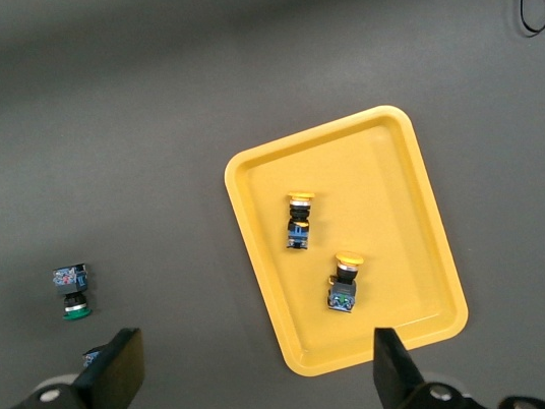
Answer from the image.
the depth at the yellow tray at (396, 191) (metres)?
I'd say 0.558 m.

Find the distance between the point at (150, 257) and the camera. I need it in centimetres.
Estimated at 60.4 cm.

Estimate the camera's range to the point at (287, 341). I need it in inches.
22.3 in from the camera.

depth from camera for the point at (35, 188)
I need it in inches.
Maybe 24.2 in.

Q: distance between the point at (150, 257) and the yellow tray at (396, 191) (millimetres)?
Looks like 378 mm.

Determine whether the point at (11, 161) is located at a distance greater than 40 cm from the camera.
yes

